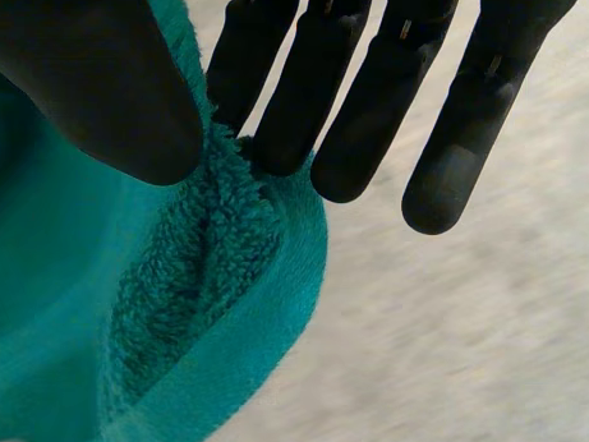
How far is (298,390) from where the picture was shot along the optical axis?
0.532m

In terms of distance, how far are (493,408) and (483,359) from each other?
5.4 cm

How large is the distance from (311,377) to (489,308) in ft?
0.684

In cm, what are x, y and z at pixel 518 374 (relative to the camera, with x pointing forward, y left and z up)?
(55.7, -24.3, -16.8)

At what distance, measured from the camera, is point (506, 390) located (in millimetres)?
555

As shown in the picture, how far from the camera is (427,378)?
54.8cm

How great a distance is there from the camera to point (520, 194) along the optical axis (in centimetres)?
56.0

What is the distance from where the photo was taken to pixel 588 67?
0.565 metres

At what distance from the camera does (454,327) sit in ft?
1.809

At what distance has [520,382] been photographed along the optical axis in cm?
55.7

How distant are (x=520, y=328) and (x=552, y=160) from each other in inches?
7.44

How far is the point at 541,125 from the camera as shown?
561 mm

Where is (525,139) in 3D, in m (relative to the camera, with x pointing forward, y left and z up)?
(0.560, -0.254, 0.089)

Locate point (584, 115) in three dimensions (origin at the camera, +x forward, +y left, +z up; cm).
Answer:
(56.6, -32.1, 11.7)

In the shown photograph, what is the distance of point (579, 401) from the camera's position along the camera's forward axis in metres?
0.563

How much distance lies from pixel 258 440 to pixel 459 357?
9.14 inches

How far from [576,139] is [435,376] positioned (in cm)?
30.4

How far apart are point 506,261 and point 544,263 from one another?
0.044 metres
